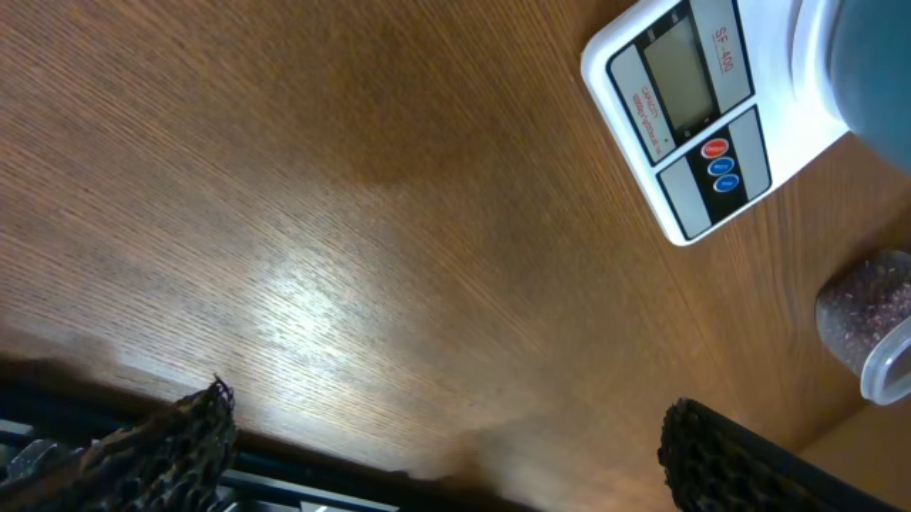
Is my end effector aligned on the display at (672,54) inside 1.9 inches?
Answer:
No
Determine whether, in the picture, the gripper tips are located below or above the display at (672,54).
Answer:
Below
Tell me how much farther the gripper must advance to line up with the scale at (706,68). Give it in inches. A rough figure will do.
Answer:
6
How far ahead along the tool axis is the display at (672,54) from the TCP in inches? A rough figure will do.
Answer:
5
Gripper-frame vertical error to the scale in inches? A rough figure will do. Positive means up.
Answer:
+2
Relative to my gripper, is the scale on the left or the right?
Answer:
right
